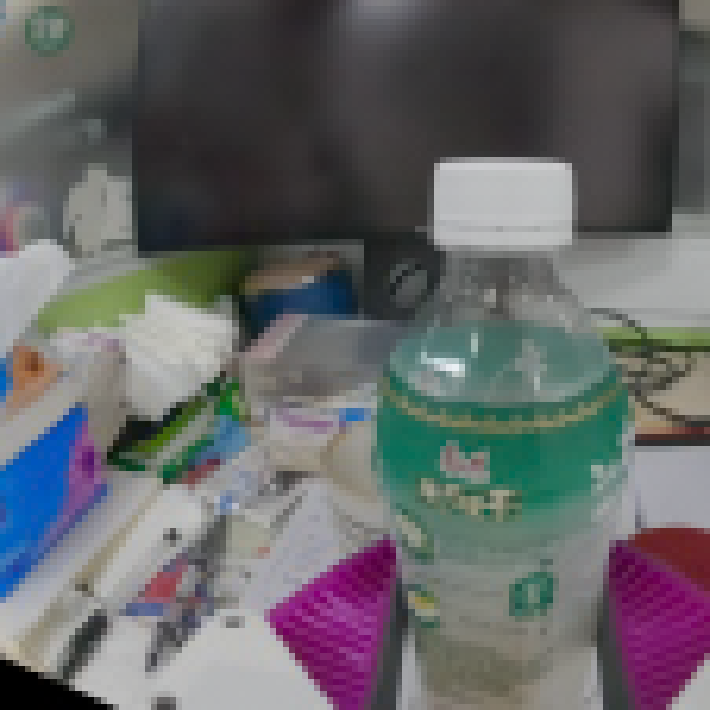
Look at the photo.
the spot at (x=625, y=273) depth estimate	586 millimetres
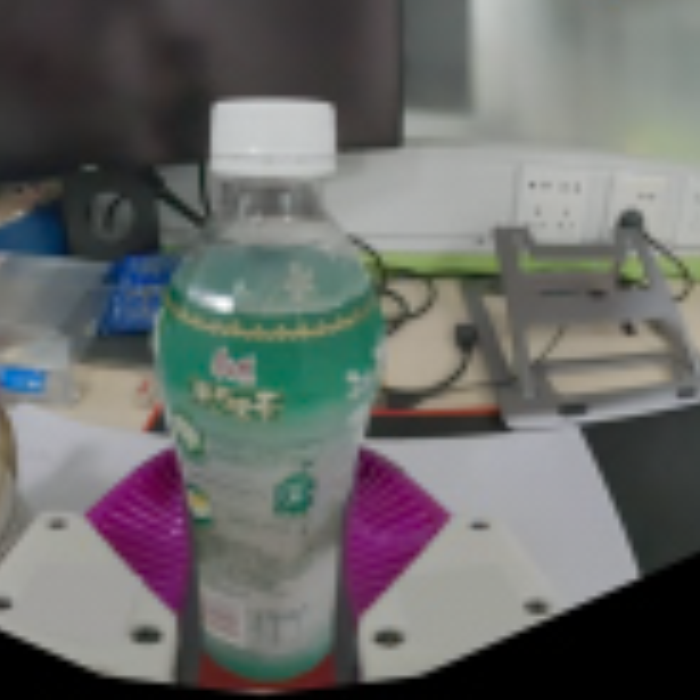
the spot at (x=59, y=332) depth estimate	335 millimetres
